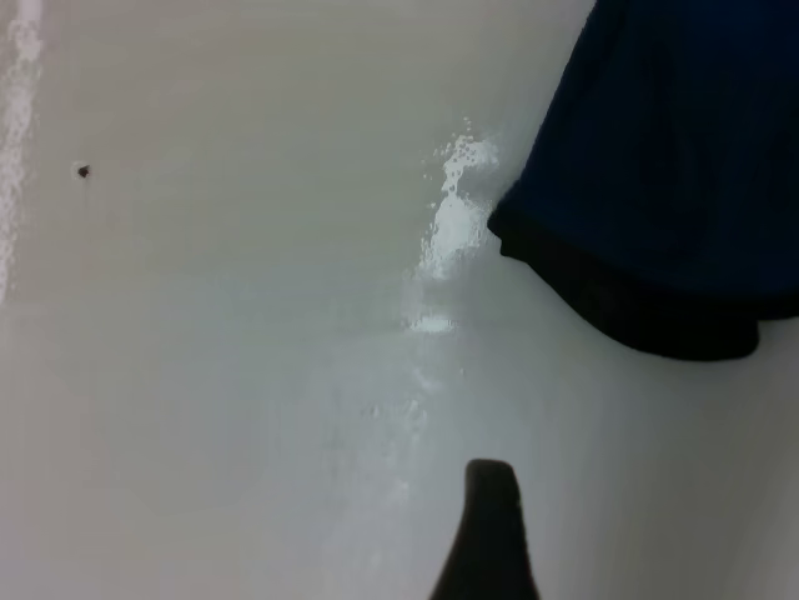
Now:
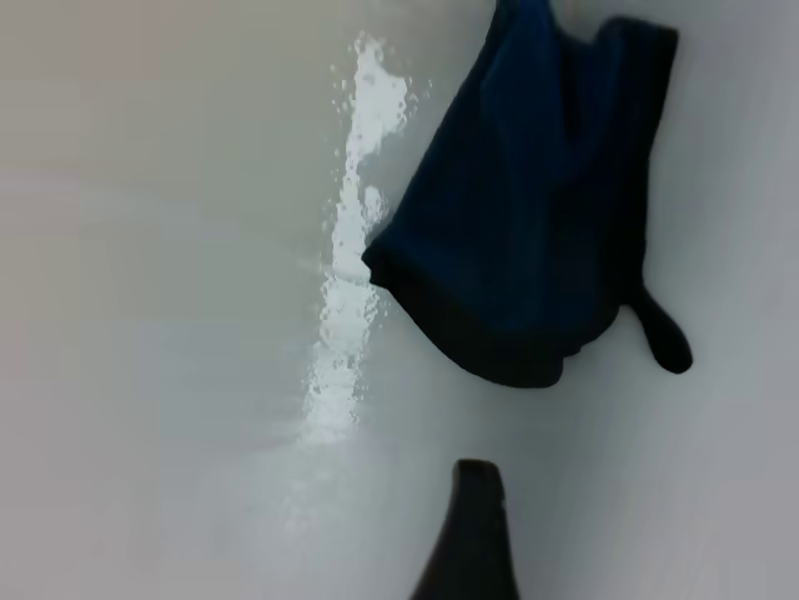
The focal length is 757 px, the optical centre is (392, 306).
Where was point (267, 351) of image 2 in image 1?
[414, 202]
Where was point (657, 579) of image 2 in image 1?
out of view
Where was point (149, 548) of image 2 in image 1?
[248, 446]
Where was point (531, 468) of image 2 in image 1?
[728, 379]
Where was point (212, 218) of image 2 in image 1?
[370, 28]
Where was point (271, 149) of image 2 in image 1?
out of view
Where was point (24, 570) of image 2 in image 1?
[100, 464]
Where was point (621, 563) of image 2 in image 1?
out of view
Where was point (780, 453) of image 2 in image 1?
out of view
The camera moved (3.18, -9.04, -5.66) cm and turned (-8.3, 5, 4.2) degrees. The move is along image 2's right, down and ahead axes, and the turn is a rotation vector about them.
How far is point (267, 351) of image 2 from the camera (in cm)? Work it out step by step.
Same point in image 1: (414, 202)
Lens distortion: small
Without the rotation = (414, 202) rotated by (8.3, -5, -4.2) degrees = (335, 88)
Shift in y = 88 - 351 = -263 px
Pixels from centre = 88 - 306 = -218 px
Depth = (focal length × move down - pixels from centre × move ahead) / shift = (757 × (-9.04) - (-218) × (-5.66)) / (-263) = (-6843.28 - 1233.88) / (-263) = -8077.16 / (-263) = 30.7 cm
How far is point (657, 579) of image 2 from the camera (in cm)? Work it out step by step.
Same point in image 1: out of view, so can't triangulate
Depth by eye ≈ 34.4 cm
